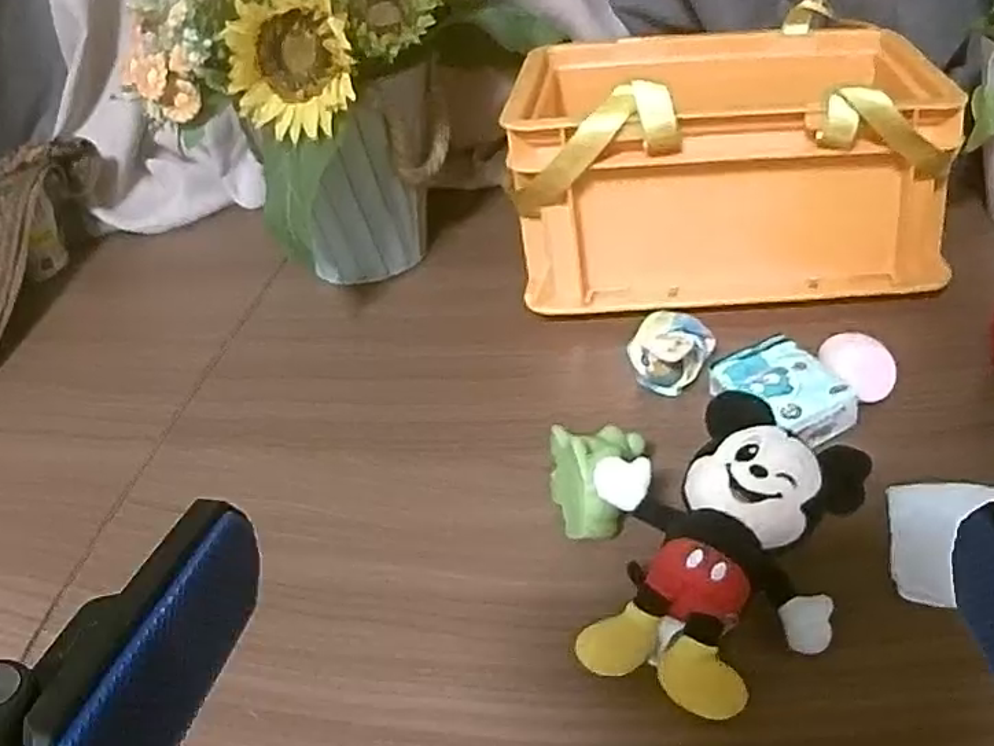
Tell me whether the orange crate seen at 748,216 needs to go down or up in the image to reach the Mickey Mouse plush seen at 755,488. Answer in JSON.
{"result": "down"}
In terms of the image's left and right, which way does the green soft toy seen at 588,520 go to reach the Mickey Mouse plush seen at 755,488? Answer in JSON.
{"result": "right"}
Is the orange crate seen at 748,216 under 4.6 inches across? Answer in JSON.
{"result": false}
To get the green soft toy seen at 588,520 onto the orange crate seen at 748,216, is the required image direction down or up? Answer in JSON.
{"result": "up"}
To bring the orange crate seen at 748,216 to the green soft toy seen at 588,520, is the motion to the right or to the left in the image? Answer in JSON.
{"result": "left"}
